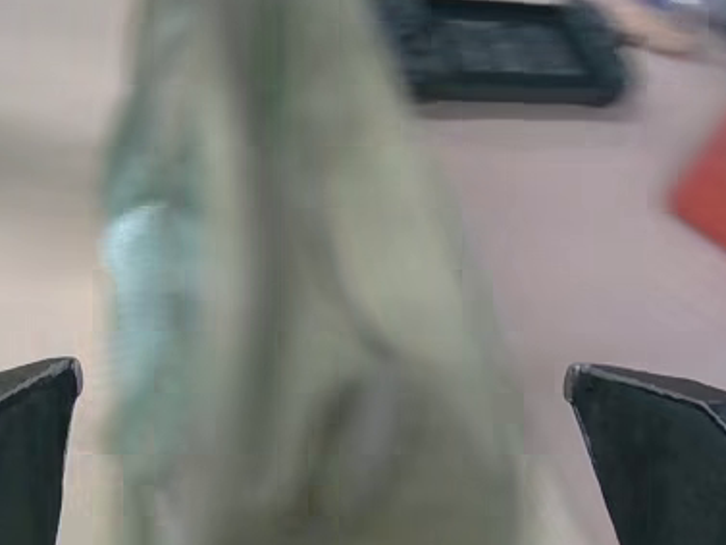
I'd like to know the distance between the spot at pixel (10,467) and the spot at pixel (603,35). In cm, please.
56.7 centimetres
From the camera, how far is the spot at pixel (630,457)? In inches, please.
3.7 inches
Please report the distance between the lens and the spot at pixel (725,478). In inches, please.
3.0 inches
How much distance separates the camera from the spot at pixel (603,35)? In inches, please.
22.3 inches
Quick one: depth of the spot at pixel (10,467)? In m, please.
0.071 metres
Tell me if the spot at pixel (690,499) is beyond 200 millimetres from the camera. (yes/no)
no
